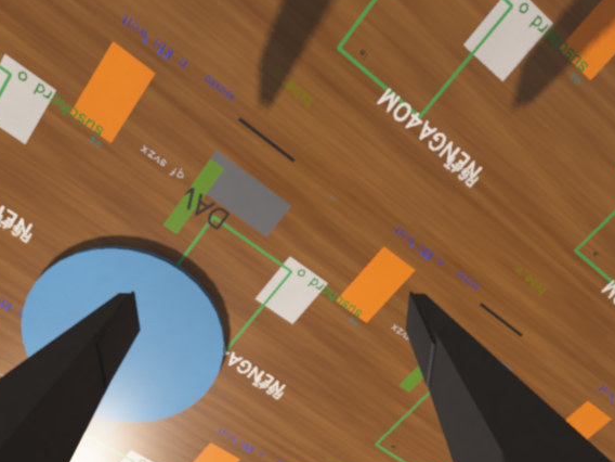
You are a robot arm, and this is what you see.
Out of pixel (175, 370) and pixel (144, 50), the one further from the camera is pixel (175, 370).
The photo places the coaster near (164, 343) at a depth of 9.1 inches.
In this image, the depth of pixel (237, 363) is roughly 9.4 inches.
Relative to the camera, pixel (419, 259) sits at a depth of 8.7 inches.
The coaster near (164, 343) and pixel (545, 122) are 8.3 inches apart.
Seen from the camera, pixel (495, 226) lies at a depth of 8.5 inches.
The distance from the camera to pixel (545, 122) is 7.9 inches.
The distance between the lens and pixel (86, 228) is 8.4 inches.
